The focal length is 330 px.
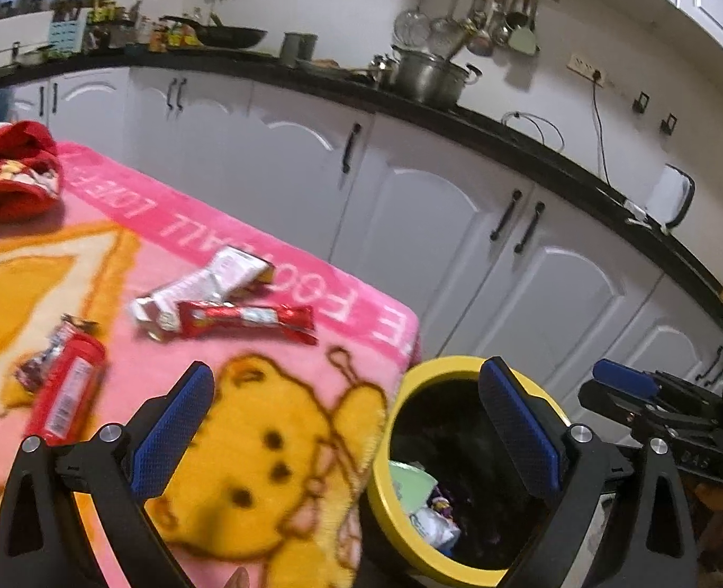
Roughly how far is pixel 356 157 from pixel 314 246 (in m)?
0.289

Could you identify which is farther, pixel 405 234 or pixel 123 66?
pixel 123 66

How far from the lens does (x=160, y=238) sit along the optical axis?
0.986 ft

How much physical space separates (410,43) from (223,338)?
1.264 metres

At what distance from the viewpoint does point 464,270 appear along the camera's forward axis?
0.749 metres

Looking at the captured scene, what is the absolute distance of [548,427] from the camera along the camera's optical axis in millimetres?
75

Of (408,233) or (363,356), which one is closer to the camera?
(363,356)

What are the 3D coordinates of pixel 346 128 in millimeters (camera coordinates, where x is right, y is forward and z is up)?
(-31, 713, 395)

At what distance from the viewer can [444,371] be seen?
0.354m

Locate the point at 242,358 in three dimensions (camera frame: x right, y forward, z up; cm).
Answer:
(-8.7, 22.8, -4.9)

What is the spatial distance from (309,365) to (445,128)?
1.917ft

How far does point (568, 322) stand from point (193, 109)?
4.276ft

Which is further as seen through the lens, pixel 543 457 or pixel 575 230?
pixel 575 230

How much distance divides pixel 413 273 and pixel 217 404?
674mm

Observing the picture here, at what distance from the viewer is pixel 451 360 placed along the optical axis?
0.368 m

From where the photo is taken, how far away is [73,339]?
0.152m

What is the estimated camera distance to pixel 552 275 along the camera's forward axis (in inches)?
25.62

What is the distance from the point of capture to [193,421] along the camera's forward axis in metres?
0.093

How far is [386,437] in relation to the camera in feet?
0.885

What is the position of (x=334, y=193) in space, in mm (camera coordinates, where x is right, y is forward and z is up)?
(-67, 809, 259)

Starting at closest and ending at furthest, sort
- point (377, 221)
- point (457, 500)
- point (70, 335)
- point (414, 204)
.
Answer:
point (70, 335)
point (457, 500)
point (414, 204)
point (377, 221)

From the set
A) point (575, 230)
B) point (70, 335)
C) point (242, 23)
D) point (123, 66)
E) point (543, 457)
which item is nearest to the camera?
point (543, 457)

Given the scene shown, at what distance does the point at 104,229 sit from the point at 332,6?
1374 millimetres
